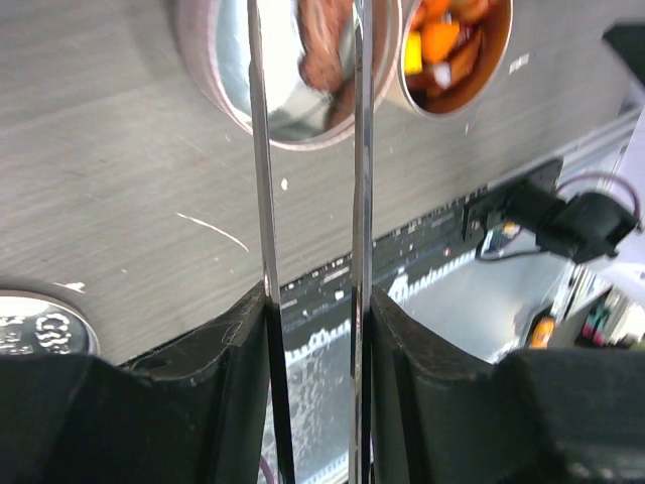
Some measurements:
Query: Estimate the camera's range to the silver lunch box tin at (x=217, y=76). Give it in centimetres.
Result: Depth: 22.6 centimetres.
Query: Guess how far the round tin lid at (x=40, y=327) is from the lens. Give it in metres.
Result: Roughly 0.305 metres.
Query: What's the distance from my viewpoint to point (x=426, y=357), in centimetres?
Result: It's 7.8 centimetres away.
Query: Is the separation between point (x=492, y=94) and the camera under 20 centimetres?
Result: nope
